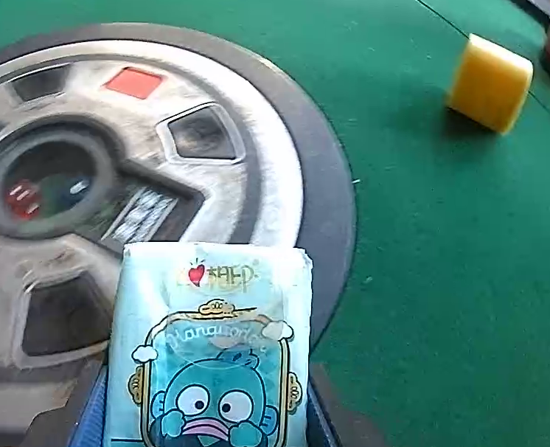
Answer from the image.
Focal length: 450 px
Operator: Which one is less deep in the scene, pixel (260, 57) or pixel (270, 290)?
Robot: pixel (270, 290)
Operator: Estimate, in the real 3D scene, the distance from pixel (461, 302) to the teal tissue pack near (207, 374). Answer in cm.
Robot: approx. 9.7 centimeters
